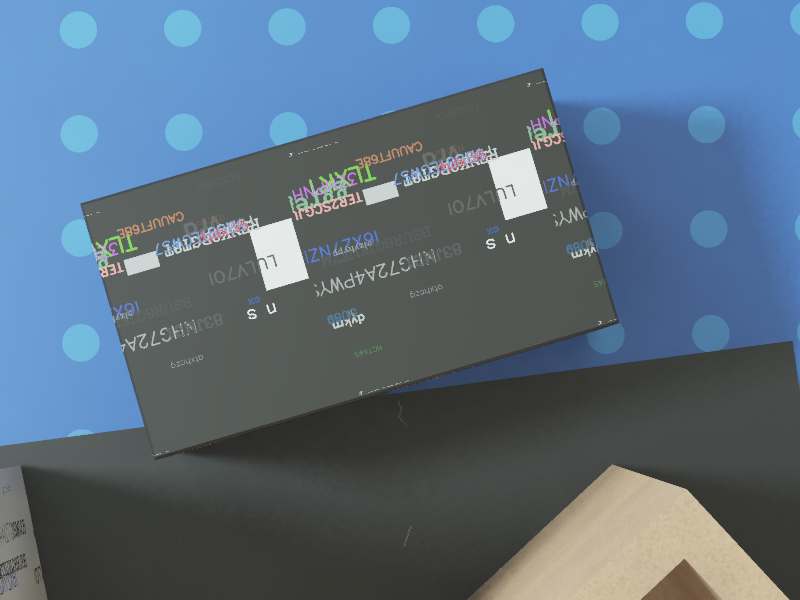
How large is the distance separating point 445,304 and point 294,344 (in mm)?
42

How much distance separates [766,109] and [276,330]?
17.4 centimetres

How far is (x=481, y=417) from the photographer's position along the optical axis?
0.65 meters

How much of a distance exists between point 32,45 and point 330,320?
0.14 m

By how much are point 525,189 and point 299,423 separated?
0.11 metres

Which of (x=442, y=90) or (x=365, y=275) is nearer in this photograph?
(x=365, y=275)

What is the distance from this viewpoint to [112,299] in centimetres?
58.7

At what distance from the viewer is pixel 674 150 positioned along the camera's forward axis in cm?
65.6

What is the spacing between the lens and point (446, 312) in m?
0.59

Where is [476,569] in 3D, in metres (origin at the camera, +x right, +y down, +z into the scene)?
(0.023, 0.081, 0.650)

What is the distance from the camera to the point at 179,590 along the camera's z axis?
0.65 metres

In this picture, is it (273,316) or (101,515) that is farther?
(101,515)

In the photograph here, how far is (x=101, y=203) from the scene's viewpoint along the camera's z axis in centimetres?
58.8

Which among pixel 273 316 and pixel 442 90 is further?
pixel 442 90

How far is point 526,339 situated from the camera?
586 mm

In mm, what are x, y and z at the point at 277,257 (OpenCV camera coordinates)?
(-33, -12, 587)

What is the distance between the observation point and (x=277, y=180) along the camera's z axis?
588 mm

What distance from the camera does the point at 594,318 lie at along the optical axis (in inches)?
23.09

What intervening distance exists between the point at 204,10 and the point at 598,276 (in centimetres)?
15.7

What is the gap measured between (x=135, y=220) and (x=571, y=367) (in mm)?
146

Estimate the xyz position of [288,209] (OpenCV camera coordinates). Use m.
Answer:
(-0.030, -0.025, 0.588)
